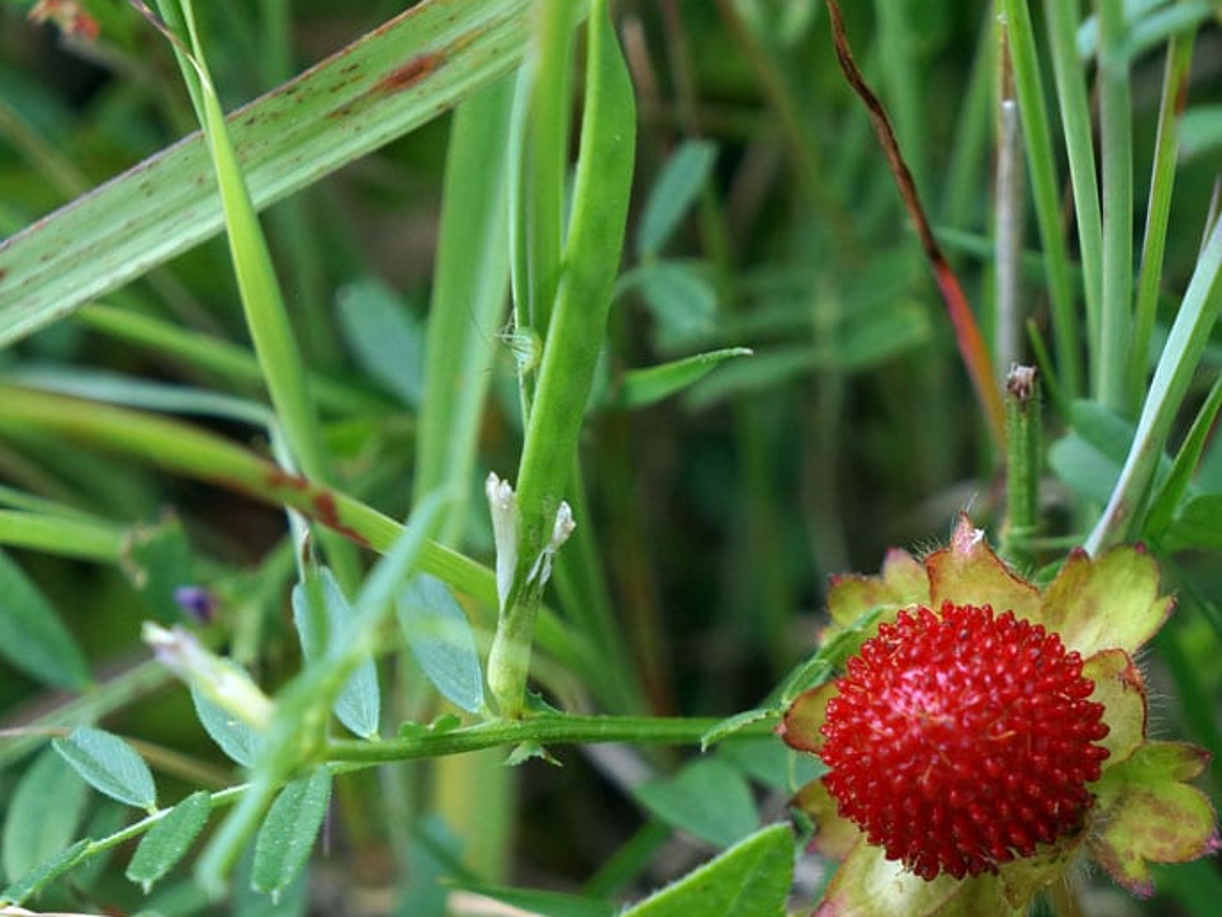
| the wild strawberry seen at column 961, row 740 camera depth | 0.113 m |
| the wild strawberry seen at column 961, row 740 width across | 0.013 m |
